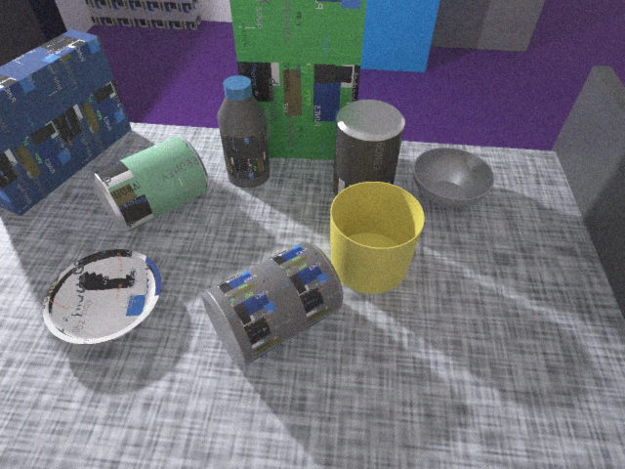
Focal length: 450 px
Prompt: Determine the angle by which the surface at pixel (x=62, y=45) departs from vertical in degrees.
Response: 90

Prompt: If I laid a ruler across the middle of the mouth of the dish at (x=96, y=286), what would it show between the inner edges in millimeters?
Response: 99

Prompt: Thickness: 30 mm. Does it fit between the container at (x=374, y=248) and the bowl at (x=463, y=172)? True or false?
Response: True.

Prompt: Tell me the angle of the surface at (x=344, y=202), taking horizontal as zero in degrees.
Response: 88

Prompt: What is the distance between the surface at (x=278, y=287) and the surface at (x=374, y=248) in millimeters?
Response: 93

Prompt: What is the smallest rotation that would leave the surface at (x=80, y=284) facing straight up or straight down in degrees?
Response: 49

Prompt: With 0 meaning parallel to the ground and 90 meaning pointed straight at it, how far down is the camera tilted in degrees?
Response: 48

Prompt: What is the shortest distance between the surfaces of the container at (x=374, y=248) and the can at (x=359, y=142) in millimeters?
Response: 31

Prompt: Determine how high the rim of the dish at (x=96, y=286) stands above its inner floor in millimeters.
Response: 22

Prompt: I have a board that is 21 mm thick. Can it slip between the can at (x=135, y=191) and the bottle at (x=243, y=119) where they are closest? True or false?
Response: True.

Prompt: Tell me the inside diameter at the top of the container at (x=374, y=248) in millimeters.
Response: 88

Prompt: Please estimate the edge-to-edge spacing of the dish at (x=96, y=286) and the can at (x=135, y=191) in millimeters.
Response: 28

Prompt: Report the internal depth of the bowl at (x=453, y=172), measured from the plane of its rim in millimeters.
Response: 34

